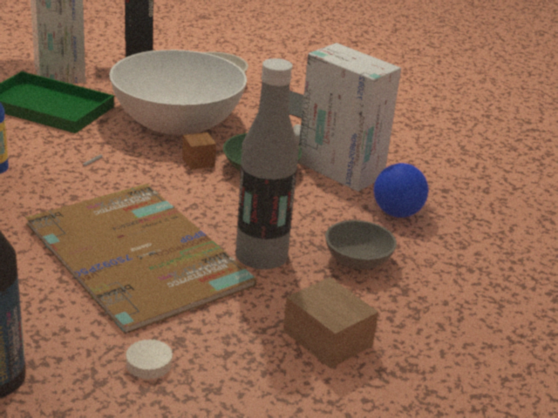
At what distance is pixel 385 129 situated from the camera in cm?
119.0

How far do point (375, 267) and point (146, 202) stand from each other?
285 millimetres

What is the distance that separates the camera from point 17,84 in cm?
138.9

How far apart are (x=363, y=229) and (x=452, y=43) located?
0.71m

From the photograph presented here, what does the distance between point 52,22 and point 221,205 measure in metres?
0.43

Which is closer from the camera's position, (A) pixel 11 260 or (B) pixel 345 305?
(A) pixel 11 260

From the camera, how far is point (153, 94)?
4.475 ft

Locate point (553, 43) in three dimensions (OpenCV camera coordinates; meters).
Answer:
(0.505, -0.305, 1.729)

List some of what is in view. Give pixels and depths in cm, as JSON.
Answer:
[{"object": "bottle", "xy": [268, 174], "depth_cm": 97.5}, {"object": "cube", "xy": [199, 151], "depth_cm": 120.7}]

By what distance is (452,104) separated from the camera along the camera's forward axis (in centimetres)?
146.1

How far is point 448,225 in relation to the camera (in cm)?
114.7

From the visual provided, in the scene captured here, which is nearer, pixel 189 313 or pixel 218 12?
pixel 189 313

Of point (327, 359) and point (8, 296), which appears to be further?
point (327, 359)

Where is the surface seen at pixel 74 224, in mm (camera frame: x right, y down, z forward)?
(-233, 17, 1068)

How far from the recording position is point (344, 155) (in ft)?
3.92

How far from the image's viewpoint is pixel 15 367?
83.2 cm

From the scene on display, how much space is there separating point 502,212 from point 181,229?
41.0 cm

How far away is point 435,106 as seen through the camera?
4.749 ft
